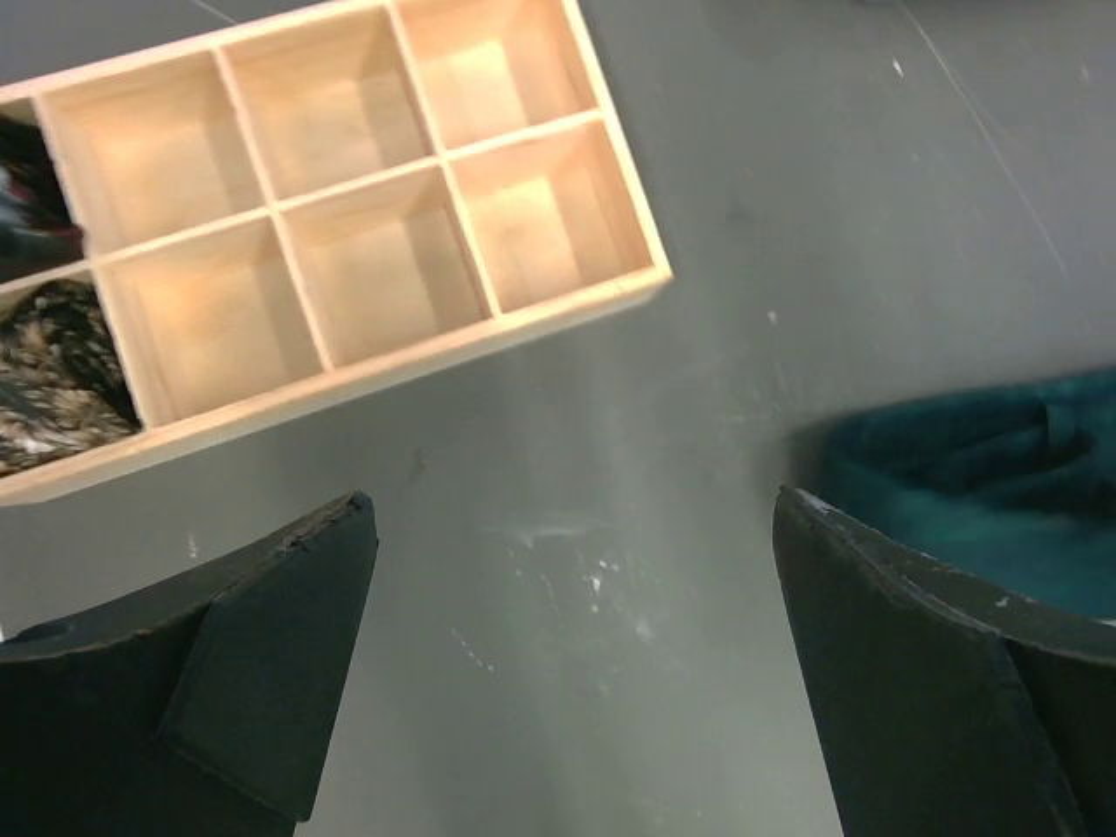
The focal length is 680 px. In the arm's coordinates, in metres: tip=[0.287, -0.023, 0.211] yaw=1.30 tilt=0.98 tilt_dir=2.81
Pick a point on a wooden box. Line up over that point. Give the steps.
Wooden box: at (335, 201)
Where the gripper would land: (539, 497)
Gap right in the picture ≈ -0.092 m
Gap up in the picture ≈ 0.128 m
Picture right, in the arm's axes = (cos(yaw), sin(yaw)) = (cos(1.30), sin(1.30)) = (0.267, 0.964)
Picture up, in the arm's axes = (-sin(yaw), cos(yaw)) = (-0.964, 0.267)
Move = gap right * picture right + gap up * picture up = -0.092 * (0.267, 0.964) + 0.128 * (-0.964, 0.267) = (-0.148, -0.055) m
Target = tip + move = (0.287, -0.023) + (-0.148, -0.055) = (0.139, -0.078) m
Length of the move = sqrt((-0.148)^2 + (-0.055)^2) = 0.158 m
Lined up to begin with (within 0.02 m)? 0.158 >= 0.02, so no
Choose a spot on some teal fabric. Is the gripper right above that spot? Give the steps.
Teal fabric: at (994, 480)
Where the gripper would land: (539, 497)
Gap right in the picture ≈ 0.240 m
Gap up in the picture ≈ 0.009 m
Picture right, in the arm's axes = (cos(yaw), sin(yaw)) = (cos(1.30), sin(1.30)) = (0.267, 0.964)
Picture up, in the arm's axes = (-sin(yaw), cos(yaw)) = (-0.964, 0.267)
Move = gap right * picture right + gap up * picture up = 0.240 * (0.267, 0.964) + 0.009 * (-0.964, 0.267) = (0.055, 0.234) m
Target = tip + move = (0.287, -0.023) + (0.055, 0.234) = (0.342, 0.211) m
Length of the move = sqrt(0.055^2 + 0.234^2) = 0.240 m
Lined up (within 0.02 m)? 0.240 >= 0.02, so no
